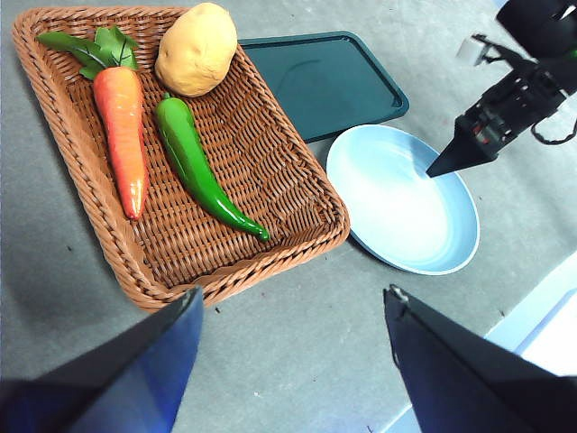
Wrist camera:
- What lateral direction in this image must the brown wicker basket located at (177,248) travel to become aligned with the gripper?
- right
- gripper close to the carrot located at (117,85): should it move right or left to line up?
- left
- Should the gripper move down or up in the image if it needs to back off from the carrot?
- down
